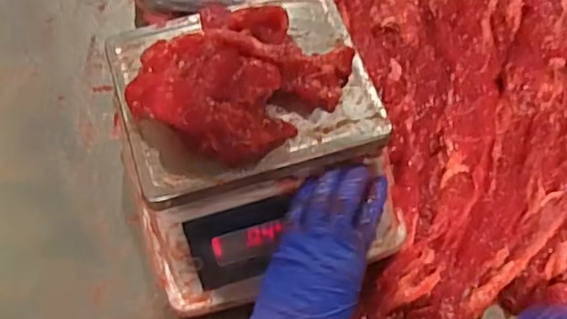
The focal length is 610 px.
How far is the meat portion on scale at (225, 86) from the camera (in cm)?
49.2
